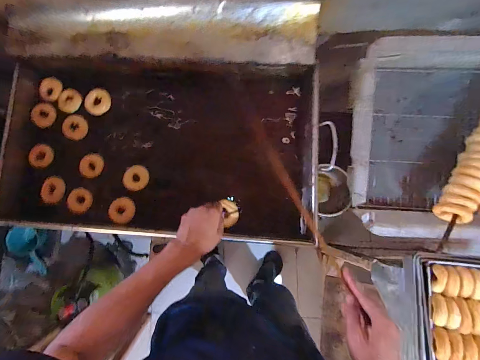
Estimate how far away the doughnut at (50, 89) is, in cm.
78.2
